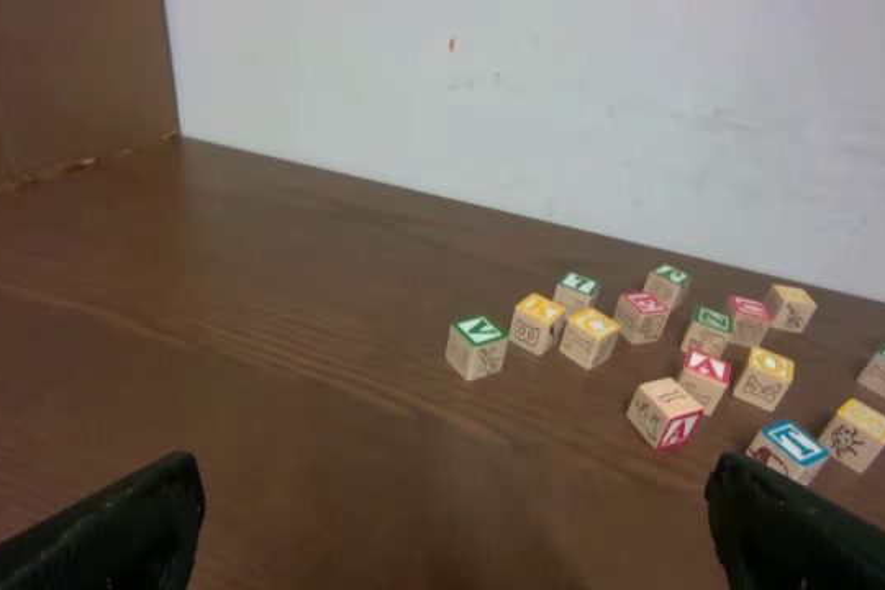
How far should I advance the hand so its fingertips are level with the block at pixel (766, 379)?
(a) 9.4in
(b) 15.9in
a
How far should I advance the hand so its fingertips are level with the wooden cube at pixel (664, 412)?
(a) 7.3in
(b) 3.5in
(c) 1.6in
a
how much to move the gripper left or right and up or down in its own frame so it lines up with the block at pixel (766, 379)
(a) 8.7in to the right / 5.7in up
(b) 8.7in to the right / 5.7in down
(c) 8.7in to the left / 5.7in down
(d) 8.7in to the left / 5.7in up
b
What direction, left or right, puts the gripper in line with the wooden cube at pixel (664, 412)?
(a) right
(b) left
a
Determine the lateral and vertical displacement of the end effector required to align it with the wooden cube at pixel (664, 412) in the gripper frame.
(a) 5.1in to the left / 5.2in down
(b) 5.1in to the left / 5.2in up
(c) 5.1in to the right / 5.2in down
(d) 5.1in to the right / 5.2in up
c
